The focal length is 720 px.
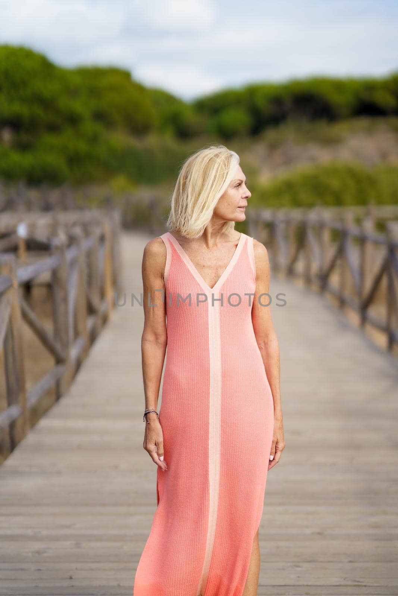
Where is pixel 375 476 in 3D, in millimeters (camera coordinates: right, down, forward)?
(850, 863, 3453)

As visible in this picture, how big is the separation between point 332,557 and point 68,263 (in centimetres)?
334

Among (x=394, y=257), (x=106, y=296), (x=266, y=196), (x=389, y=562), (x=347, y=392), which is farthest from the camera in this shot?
(x=266, y=196)

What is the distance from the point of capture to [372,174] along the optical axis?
19359 mm

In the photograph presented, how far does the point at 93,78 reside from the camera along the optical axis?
53.2 metres

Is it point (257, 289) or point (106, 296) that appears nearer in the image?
point (257, 289)

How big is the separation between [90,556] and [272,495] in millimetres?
941

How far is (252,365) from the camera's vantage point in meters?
2.02

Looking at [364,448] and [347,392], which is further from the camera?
[347,392]

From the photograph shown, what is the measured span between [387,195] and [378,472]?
55.1ft

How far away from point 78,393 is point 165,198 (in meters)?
18.6

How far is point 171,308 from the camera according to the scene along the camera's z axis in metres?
2.05

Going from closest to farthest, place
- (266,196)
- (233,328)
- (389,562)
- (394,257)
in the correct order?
(233,328) < (389,562) < (394,257) < (266,196)

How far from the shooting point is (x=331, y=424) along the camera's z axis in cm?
432

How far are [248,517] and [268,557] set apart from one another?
2.48 feet

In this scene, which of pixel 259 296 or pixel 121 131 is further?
pixel 121 131

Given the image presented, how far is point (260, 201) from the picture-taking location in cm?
1886

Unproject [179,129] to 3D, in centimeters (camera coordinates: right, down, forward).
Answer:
(-143, -1264, 5381)

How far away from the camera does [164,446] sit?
2070 mm

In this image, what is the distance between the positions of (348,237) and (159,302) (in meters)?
6.51

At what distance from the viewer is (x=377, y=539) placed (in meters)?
2.80

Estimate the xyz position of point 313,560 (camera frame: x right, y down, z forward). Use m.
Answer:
(0.42, 0.97, 2.64)

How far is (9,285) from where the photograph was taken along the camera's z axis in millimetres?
3723
